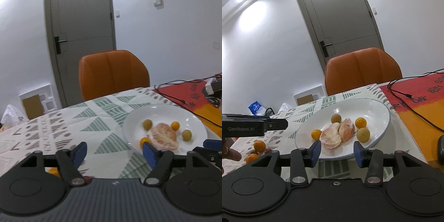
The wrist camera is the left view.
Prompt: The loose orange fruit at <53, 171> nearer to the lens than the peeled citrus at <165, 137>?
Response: yes

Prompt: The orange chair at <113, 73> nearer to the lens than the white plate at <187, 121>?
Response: no

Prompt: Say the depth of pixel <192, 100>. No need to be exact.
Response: approx. 45 cm

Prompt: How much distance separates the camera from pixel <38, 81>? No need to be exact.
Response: approx. 139 cm

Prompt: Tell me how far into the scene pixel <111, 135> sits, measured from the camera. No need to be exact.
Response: approx. 31 cm

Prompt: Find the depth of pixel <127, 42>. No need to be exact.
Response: approx. 136 cm

